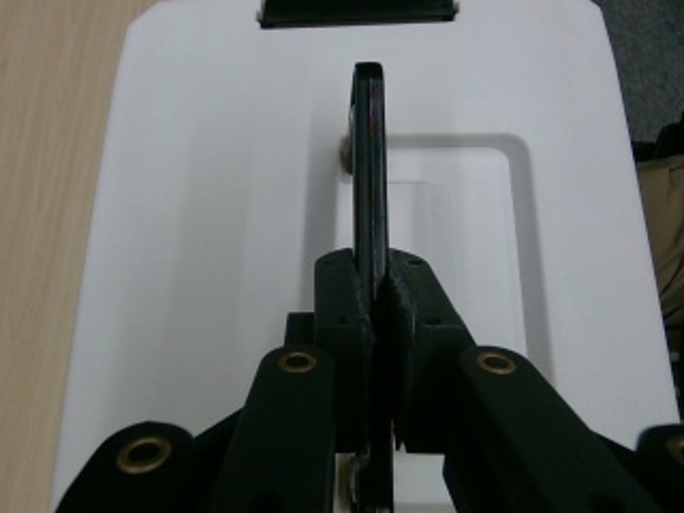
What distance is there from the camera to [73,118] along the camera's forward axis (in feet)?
1.260

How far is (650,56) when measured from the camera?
1.087 meters

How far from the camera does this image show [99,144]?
37.6 centimetres

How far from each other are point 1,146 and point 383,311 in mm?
419

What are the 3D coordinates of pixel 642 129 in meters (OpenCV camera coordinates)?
(0.661, -0.281, 1.037)

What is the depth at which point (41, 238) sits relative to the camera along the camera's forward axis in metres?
0.354

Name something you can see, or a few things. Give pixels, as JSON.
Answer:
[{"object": "white lid", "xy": [227, 214]}]

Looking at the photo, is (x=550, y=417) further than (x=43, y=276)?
No

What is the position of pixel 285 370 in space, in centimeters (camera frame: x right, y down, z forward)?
(-0.9, 1.8, 7.1)

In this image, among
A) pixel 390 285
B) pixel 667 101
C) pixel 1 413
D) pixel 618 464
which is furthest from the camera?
pixel 667 101

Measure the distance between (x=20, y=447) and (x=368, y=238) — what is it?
329mm

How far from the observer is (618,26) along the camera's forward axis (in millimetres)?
1118

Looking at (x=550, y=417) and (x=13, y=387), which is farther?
(x=13, y=387)

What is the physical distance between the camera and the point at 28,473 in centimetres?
30.4

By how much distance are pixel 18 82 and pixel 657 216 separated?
22.32 inches

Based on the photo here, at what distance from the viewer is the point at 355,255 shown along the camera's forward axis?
4.59 inches

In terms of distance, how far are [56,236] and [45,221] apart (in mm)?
17

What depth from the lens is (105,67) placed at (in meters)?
0.398
